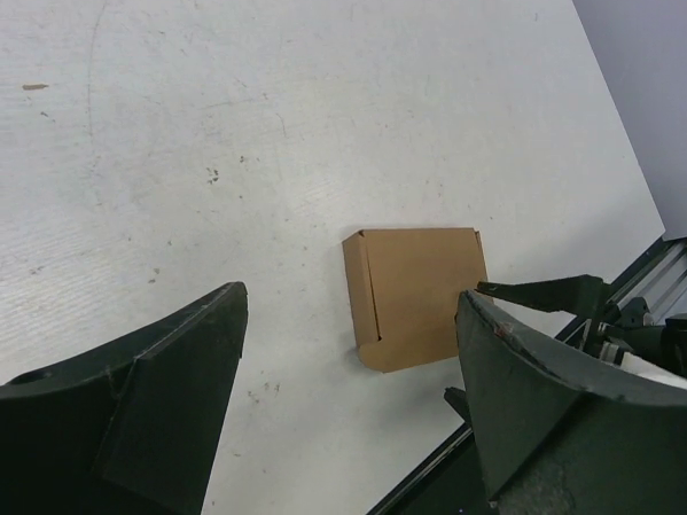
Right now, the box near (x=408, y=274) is 20.9 centimetres from the gripper tips.
